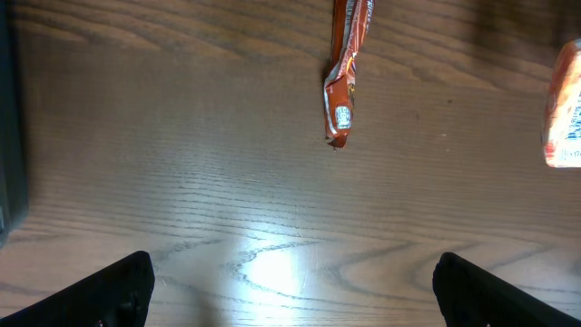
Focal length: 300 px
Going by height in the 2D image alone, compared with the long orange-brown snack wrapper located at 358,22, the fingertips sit lower.
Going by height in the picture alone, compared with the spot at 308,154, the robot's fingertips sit lower.
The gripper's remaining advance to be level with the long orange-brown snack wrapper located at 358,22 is 20 cm.
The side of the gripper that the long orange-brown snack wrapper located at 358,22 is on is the right.
